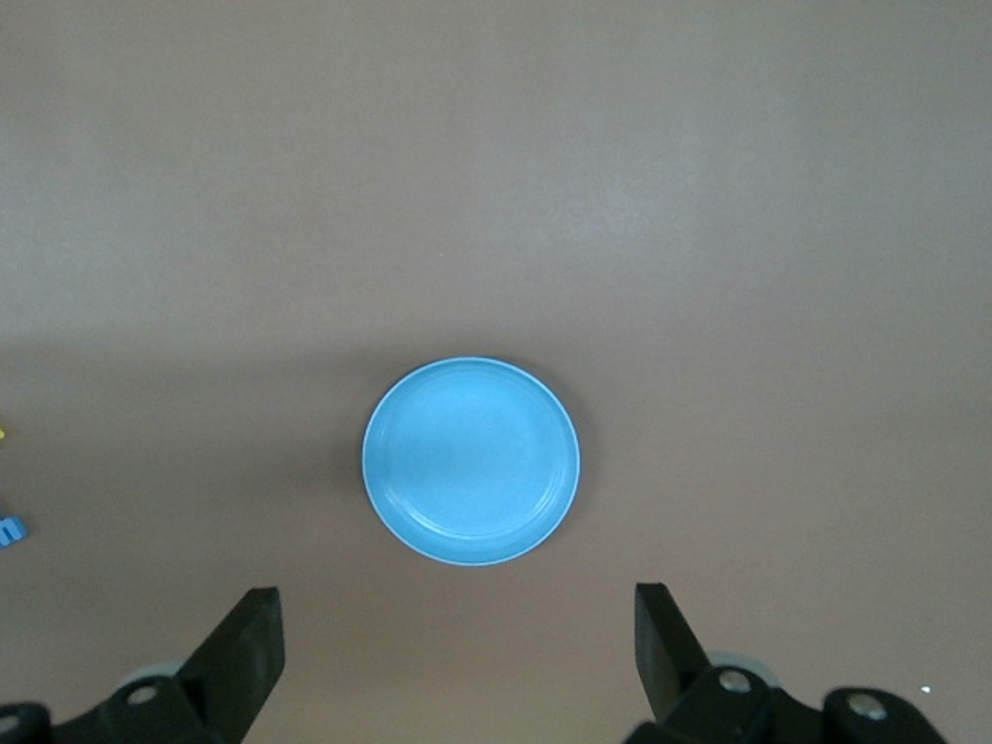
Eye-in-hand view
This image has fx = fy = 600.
The approach depth from the fingertips to the blue plate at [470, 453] is about 393 millimetres.
